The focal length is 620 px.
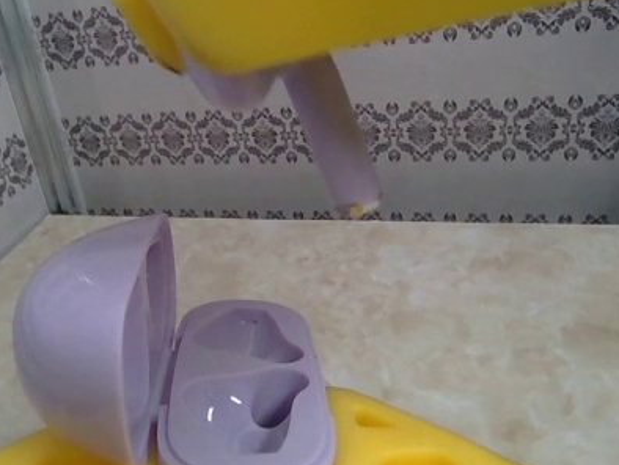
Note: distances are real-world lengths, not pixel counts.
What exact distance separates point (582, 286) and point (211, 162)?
1.408ft

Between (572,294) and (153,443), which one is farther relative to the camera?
(572,294)

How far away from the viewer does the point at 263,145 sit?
73.2 cm

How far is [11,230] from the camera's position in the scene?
29.12 inches

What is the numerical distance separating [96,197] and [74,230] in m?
0.112

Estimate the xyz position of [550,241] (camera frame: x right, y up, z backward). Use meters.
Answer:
(0.224, -0.007, -0.606)

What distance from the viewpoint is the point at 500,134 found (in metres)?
0.667

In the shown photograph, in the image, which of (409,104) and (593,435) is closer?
(593,435)

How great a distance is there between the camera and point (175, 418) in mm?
68

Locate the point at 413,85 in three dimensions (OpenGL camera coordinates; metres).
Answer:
(0.109, 0.155, -0.660)

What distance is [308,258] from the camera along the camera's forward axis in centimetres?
62.0

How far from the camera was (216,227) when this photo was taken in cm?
69.5

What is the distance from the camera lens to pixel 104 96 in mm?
742

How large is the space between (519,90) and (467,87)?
0.163 ft

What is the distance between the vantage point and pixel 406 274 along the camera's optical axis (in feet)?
1.904

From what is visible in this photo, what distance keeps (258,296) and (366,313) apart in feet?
0.336

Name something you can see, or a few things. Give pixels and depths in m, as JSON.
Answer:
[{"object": "lilac earbud", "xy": [333, 132], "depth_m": 0.070}, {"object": "open lilac case", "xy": [247, 440], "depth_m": 0.072}]

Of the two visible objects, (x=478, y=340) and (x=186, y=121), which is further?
(x=186, y=121)
